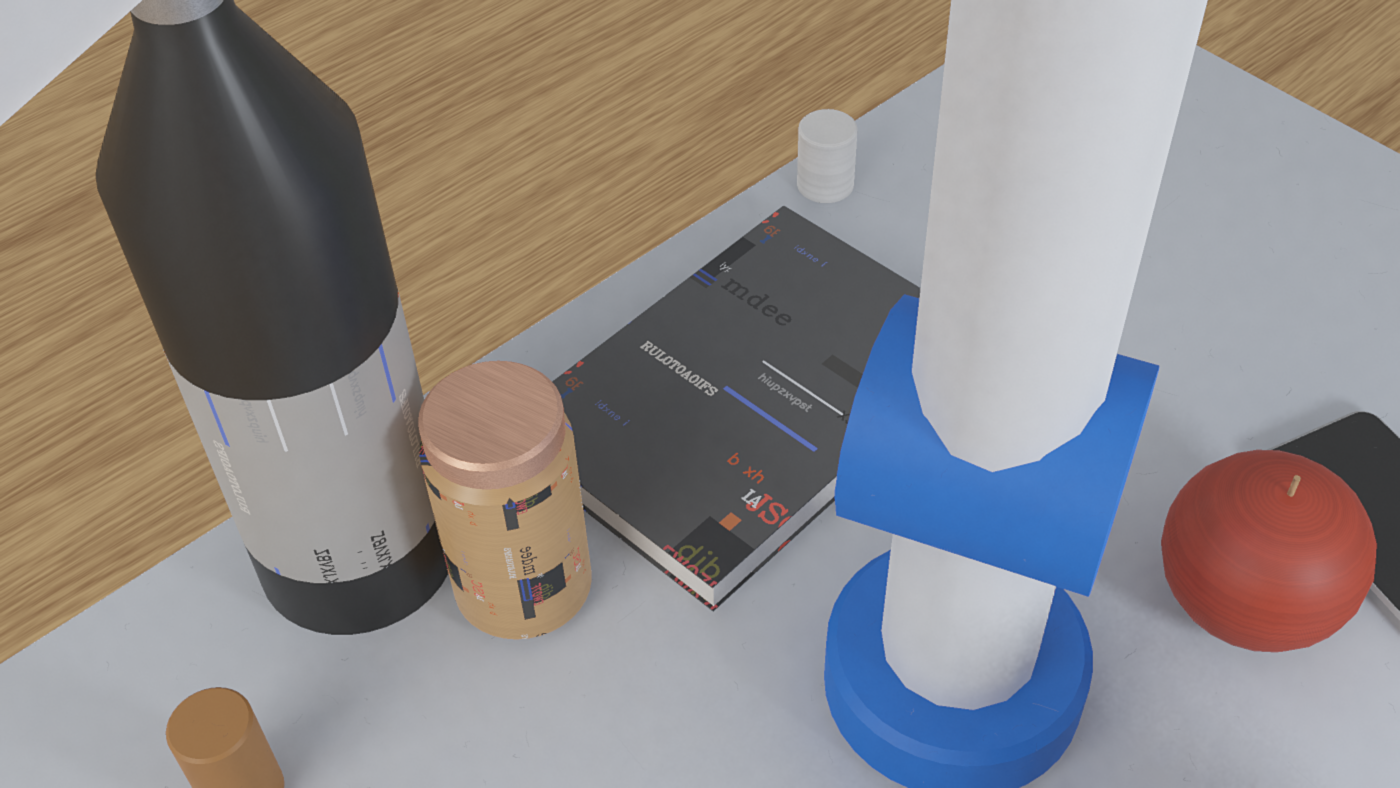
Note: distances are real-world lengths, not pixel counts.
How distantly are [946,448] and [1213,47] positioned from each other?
1843 mm

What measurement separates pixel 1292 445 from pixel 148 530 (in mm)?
1281

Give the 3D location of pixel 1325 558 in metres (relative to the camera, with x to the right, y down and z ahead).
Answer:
(0.242, 0.064, 0.613)

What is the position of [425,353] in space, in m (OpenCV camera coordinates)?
(-0.317, -0.047, 1.831)

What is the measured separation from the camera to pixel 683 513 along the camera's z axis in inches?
27.42

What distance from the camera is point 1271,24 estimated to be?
2.197 m

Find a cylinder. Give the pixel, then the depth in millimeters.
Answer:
(221,742), 587 millimeters

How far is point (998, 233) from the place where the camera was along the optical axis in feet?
1.394

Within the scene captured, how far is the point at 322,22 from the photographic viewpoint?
88.72 inches

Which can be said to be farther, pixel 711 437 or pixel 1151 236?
pixel 1151 236

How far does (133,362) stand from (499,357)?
118.5 centimetres

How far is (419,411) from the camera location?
2.073ft

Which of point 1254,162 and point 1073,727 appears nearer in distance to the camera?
point 1073,727

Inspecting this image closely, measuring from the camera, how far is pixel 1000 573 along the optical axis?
0.542 meters

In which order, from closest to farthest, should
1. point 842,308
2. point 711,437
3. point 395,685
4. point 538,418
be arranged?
point 538,418
point 395,685
point 711,437
point 842,308

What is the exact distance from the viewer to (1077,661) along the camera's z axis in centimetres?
62.5

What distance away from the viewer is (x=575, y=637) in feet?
2.226

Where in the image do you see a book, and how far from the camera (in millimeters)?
(729, 403), 737 millimeters

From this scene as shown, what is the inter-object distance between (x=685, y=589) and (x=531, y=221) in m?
1.330
